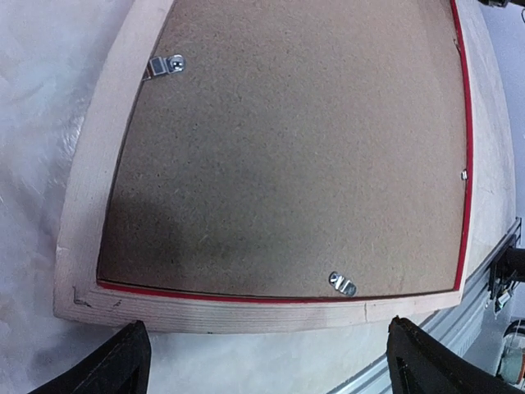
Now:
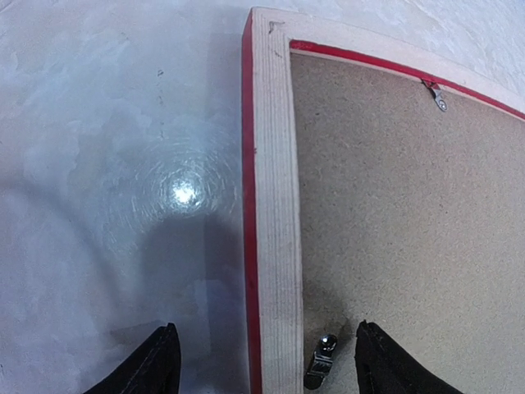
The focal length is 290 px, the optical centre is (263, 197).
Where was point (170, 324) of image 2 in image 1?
on the gripper
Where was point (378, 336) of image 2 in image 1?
on the gripper
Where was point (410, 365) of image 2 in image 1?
on the gripper
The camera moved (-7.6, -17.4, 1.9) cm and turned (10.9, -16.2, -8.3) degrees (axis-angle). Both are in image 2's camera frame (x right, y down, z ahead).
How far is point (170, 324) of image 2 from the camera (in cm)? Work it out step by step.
Match in image 1: it moves with the camera, so can't triangulate
Depth ≈ 9.1 cm
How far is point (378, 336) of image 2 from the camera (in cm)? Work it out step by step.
Match in image 1: it moves with the camera, so can't triangulate
Depth ≈ 7.8 cm
